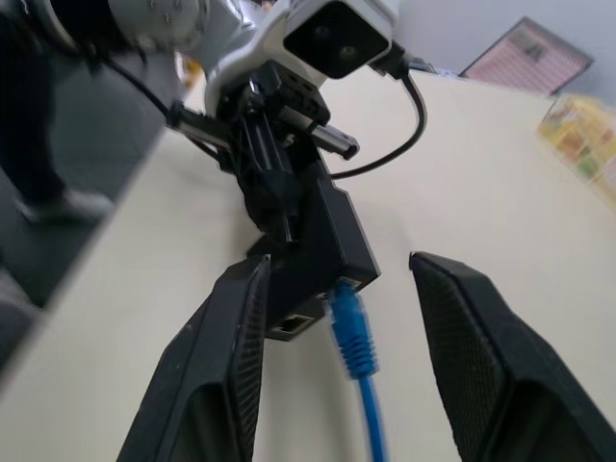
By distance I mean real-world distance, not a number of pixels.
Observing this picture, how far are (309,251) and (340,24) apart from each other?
0.334 feet

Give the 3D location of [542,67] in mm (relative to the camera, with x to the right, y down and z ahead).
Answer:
(525, -358, 825)

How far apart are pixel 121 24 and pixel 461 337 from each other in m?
0.259

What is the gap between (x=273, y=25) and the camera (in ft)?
0.576

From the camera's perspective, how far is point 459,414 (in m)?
0.073

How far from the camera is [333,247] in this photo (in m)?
0.133

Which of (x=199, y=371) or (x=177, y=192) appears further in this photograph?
(x=177, y=192)

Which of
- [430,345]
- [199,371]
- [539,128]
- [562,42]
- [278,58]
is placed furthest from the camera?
[562,42]

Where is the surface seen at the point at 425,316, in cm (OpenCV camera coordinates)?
(3.0, 2.1, 9.3)

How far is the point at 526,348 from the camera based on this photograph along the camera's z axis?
0.062m

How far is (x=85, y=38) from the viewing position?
0.239 m

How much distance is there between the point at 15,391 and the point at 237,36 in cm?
21.4

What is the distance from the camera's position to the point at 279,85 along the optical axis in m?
0.172

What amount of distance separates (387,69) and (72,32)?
19.6 centimetres

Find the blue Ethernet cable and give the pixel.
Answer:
(351,332)

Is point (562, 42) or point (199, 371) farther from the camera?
point (562, 42)

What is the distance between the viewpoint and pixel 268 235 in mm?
160

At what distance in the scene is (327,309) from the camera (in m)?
0.143
